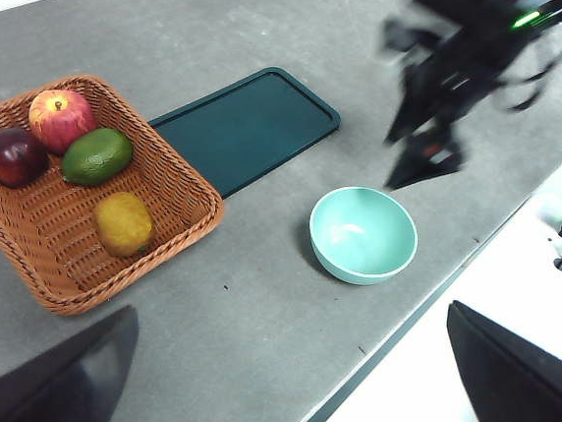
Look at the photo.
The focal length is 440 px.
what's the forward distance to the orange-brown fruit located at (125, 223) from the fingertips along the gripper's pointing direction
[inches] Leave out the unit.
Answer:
12.5
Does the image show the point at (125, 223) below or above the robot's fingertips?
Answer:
above
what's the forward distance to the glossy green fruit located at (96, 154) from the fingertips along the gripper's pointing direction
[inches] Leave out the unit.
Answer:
15.2
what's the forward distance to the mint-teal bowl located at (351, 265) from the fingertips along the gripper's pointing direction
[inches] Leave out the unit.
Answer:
14.3
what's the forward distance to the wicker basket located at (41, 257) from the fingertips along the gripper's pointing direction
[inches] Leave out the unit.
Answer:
12.0
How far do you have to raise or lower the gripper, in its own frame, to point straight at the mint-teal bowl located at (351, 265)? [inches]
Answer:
down: 6.9
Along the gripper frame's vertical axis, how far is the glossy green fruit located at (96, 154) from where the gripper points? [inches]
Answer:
down: 1.9
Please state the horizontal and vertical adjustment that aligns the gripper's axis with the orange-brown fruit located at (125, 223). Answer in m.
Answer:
left: 0.174 and down: 0.104
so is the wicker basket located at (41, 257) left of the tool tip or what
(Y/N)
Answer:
Y
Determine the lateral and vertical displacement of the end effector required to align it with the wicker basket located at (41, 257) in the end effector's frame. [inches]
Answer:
left: 10.1 and down: 5.3
